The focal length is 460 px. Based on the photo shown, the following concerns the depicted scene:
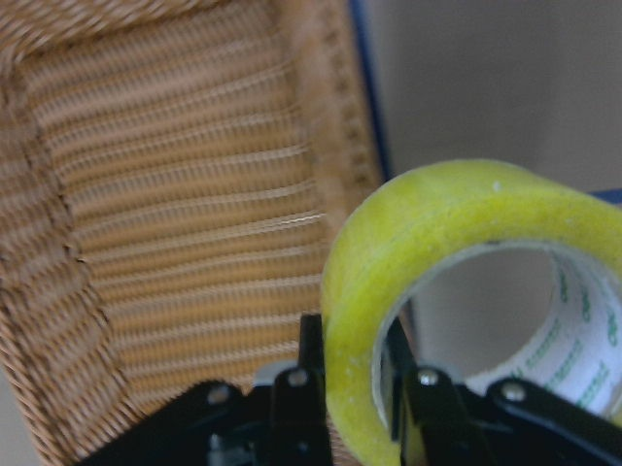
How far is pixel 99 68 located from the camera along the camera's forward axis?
0.888 feet

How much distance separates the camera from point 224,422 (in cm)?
10.0

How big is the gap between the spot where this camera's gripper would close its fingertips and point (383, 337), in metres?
0.028

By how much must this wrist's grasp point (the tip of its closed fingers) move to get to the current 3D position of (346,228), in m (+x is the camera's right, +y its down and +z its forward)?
(-0.001, -0.040, 0.008)

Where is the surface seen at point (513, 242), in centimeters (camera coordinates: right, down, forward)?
(5.4, 0.3, 12.5)

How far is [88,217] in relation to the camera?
29.6 cm

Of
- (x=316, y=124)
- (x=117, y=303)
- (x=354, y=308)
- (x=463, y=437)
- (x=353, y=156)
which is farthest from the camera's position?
(x=117, y=303)

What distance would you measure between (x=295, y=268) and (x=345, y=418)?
0.155 metres

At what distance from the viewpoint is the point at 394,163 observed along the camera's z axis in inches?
11.20

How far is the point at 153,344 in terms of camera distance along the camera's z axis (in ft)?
1.033

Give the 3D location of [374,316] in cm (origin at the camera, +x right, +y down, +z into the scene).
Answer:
(1.6, 2.4, 13.0)

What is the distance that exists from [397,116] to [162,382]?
0.795ft

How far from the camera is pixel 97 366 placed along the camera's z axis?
0.309 metres

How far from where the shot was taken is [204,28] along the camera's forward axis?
0.260 m

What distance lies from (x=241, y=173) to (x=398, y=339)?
0.573 feet

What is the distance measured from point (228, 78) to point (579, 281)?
20.8 cm

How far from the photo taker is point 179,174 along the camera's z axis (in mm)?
282

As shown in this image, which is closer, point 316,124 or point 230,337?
point 316,124

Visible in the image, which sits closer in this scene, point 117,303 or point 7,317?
point 7,317

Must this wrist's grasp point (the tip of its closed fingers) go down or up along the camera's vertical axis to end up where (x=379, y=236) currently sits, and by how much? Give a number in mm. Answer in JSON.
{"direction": "up", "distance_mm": 37}

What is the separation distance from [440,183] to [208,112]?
17.5 centimetres

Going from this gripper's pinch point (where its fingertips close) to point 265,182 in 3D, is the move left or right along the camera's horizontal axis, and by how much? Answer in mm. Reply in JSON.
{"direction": "left", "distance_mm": 44}

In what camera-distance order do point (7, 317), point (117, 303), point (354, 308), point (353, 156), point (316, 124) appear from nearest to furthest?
point (354, 308) < point (353, 156) < point (316, 124) < point (7, 317) < point (117, 303)

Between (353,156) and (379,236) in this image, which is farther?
(353,156)

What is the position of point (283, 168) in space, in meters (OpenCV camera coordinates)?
(-0.022, -0.038, 0.275)

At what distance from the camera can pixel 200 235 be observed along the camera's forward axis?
29.1 cm

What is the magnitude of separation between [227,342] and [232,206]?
95 mm
